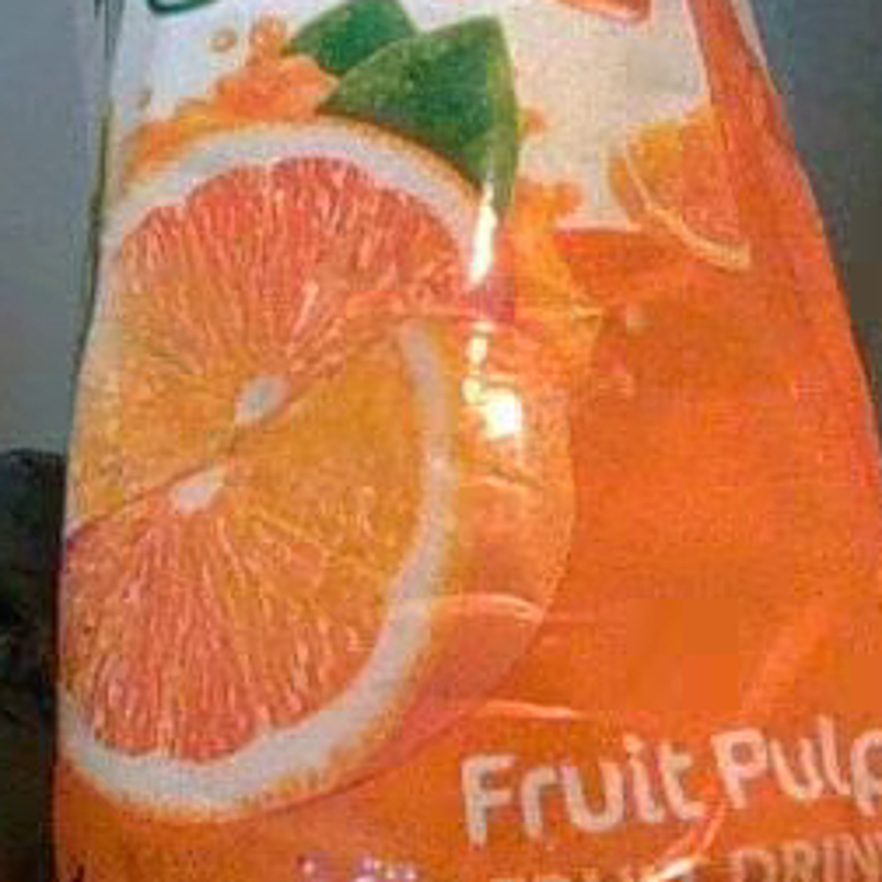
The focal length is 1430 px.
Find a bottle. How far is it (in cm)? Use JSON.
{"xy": [453, 397], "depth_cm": 6.8}
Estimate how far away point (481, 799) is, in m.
0.062
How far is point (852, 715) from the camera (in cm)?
6.6
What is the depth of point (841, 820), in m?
0.063
